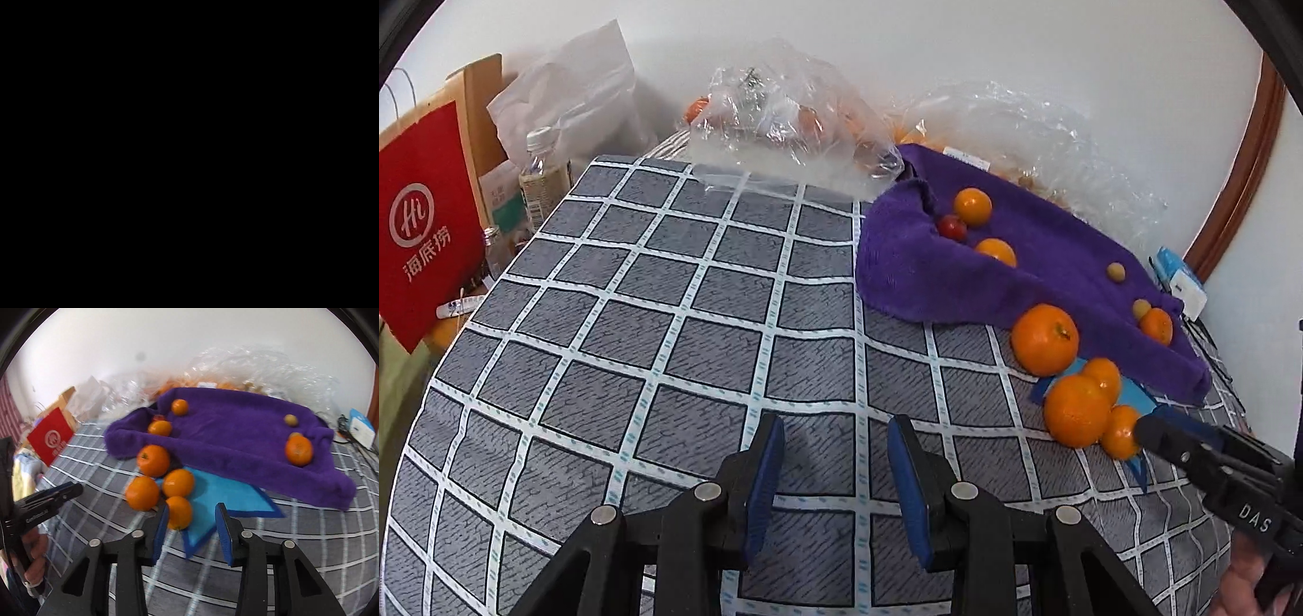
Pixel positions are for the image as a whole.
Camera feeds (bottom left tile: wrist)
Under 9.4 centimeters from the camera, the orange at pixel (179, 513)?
No
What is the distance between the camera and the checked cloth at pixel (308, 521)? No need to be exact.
12 centimeters
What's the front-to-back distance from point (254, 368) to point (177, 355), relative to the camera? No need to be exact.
7 centimeters
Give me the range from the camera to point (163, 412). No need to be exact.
28 centimeters
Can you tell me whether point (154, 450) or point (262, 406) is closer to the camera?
Point (154, 450)
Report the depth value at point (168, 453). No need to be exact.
18 centimeters
